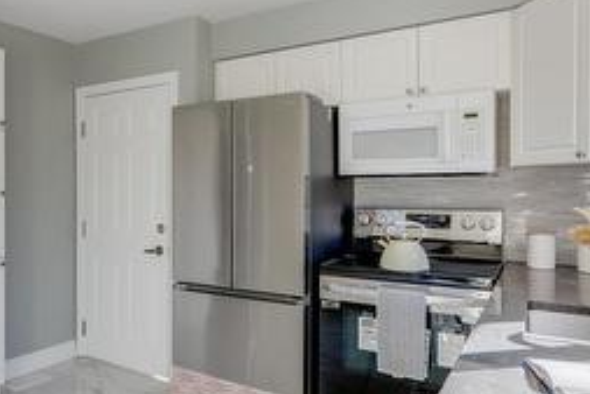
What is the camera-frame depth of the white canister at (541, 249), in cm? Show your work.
Edge pixels: (541, 233), (541, 269)
Real span across the view ≈ 17.0 cm
Apparent span = 269 - 233 = 36 px
Focal length ≈ 490 px
Depth = focal length · real span / apparent span = 490 · 17.0 / 36 = 231.4 cm
